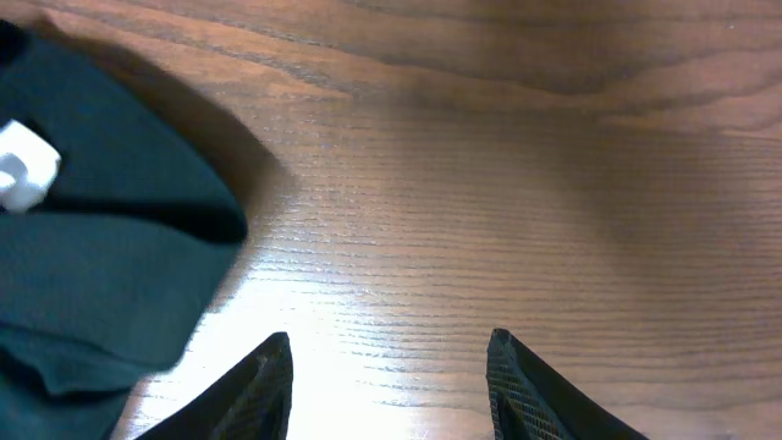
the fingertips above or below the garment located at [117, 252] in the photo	Below
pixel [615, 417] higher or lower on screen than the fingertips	Lower
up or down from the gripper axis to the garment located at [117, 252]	Down
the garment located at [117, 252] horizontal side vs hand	Left
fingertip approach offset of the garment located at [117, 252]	9cm
